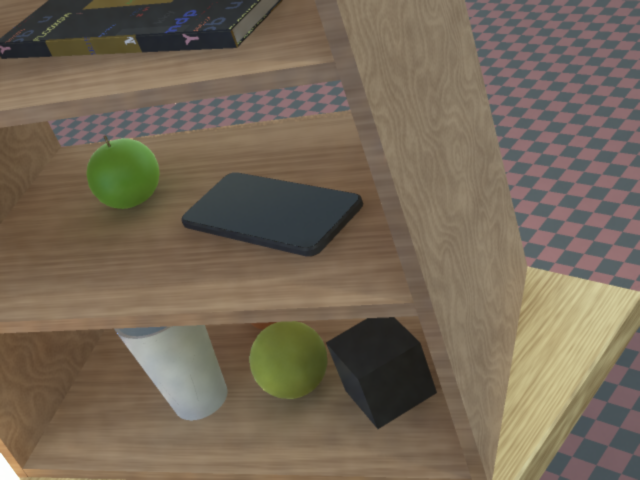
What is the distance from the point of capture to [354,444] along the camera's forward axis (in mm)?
810

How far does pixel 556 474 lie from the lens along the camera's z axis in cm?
152.1

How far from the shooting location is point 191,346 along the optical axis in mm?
842

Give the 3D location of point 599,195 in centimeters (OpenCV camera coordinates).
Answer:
(56.0, -8.9, 202.0)

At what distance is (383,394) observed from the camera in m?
0.80

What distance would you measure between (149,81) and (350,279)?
0.19 metres

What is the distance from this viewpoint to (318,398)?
2.834 ft

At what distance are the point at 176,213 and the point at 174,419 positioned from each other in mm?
196

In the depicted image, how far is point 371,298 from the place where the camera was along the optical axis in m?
0.66

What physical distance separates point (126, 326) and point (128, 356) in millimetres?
261

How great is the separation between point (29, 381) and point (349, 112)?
0.38 meters

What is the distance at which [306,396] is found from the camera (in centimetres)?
87.0

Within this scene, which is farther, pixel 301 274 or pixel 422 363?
pixel 422 363

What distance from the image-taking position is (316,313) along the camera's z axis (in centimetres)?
67.7

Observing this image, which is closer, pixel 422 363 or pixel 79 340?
pixel 422 363

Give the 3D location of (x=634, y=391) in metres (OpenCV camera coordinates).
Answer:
(0.499, 0.241, 1.601)

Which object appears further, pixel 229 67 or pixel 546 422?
pixel 546 422
